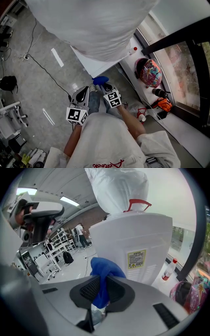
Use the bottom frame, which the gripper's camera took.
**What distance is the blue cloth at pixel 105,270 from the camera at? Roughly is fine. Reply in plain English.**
The camera is 10cm from the blue cloth at pixel 105,270.

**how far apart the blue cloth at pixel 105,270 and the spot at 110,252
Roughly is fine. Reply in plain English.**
The distance is about 5cm.

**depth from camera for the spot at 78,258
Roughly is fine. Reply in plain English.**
It's 195cm away.

